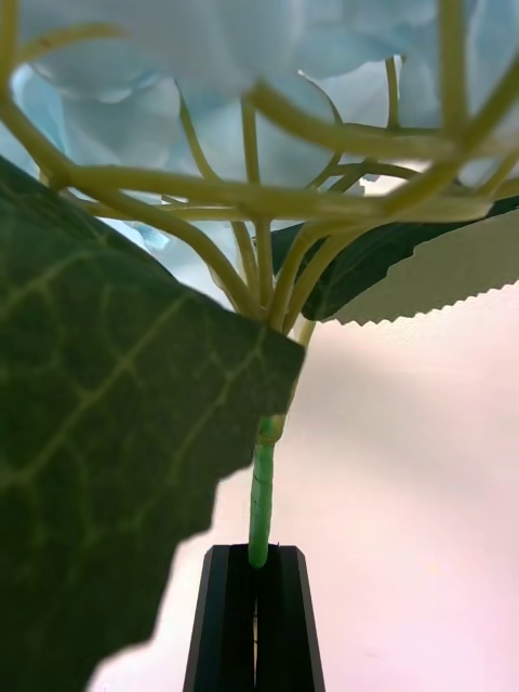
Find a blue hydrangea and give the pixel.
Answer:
[260,97]

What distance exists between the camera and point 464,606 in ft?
1.231

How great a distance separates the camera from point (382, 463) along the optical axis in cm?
35.7

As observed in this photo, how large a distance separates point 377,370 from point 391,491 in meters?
0.107

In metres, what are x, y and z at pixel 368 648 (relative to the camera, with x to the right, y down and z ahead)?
(0.103, 0.281, 0.390)

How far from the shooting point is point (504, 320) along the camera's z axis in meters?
0.329

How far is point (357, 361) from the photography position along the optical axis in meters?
0.343

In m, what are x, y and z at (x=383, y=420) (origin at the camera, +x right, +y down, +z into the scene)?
(0.104, 0.061, 0.350)

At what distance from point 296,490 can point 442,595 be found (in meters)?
0.164

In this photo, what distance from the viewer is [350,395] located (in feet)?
1.142

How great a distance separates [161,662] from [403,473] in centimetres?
30.1

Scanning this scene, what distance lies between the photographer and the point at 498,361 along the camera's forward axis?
335 mm

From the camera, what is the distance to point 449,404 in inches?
13.54

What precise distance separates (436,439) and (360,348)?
0.100 m

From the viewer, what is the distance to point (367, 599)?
0.381m
